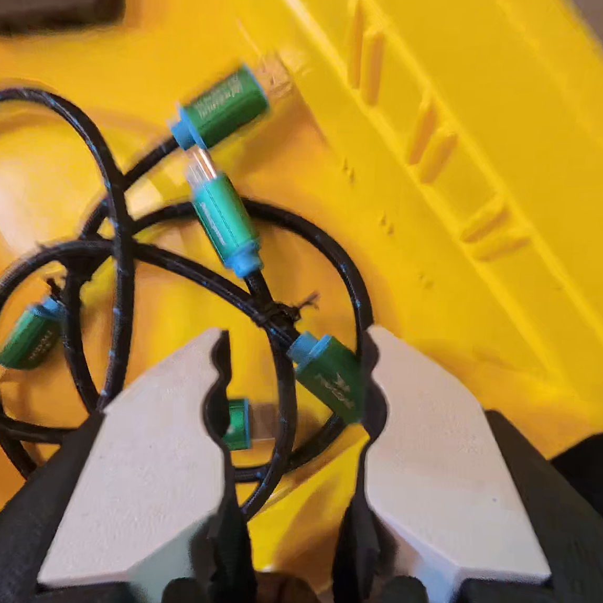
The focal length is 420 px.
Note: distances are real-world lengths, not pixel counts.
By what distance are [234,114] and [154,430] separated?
0.11 meters

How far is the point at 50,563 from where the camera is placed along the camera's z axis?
2.27 inches

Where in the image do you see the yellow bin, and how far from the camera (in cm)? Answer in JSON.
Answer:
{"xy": [476, 144], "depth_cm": 8.1}

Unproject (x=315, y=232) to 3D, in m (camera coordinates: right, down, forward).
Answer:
(0.005, -0.023, 0.154)

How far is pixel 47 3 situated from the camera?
164mm

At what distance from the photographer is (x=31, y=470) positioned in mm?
165

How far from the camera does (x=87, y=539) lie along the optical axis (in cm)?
6.1

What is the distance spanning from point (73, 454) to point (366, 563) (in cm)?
6.0

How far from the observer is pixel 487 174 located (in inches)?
3.22

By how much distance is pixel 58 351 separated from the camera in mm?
173

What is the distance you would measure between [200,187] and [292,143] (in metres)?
0.04

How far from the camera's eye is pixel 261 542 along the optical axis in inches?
5.10

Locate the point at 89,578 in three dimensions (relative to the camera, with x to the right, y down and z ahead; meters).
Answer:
(-0.031, 0.040, 0.056)

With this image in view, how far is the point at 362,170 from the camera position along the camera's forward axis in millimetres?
144

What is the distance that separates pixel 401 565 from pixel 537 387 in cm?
6.7
